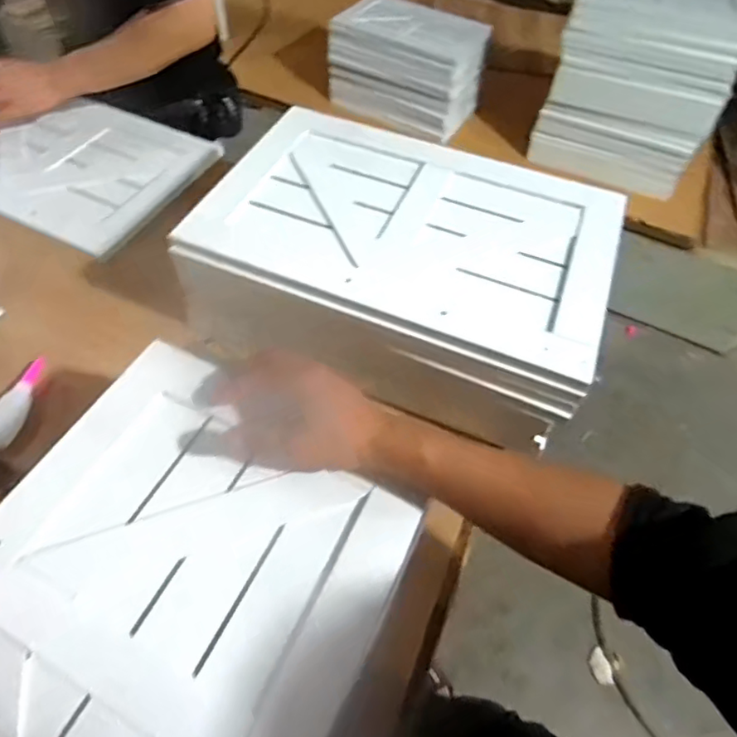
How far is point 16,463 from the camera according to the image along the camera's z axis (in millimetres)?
587

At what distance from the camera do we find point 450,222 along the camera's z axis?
1.981 ft

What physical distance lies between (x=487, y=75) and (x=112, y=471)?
2.695m

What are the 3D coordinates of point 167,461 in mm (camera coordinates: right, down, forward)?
(-155, 68, 462)

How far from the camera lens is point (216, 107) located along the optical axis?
98.1 centimetres

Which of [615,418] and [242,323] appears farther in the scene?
[615,418]

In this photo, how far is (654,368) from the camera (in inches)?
67.04

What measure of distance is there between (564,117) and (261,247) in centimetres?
135.5

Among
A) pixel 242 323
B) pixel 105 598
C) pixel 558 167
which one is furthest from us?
pixel 558 167

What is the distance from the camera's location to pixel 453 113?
1683 mm

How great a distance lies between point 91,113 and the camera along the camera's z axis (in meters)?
0.891

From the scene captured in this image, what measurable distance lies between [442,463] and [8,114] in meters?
0.818

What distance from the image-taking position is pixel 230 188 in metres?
0.607

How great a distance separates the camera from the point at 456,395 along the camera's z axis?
0.625m

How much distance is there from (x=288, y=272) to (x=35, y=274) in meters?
0.399

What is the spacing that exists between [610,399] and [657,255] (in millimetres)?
443

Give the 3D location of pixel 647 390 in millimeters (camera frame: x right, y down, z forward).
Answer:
(780, 49, 1661)

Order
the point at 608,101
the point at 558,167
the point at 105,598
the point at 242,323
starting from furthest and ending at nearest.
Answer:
the point at 558,167
the point at 608,101
the point at 242,323
the point at 105,598

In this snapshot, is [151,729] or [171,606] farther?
[171,606]

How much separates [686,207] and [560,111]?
45.1cm

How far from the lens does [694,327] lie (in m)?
1.733

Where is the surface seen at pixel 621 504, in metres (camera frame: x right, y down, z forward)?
(0.154, 0.079, 0.374)

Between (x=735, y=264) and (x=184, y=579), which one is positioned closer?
(x=184, y=579)
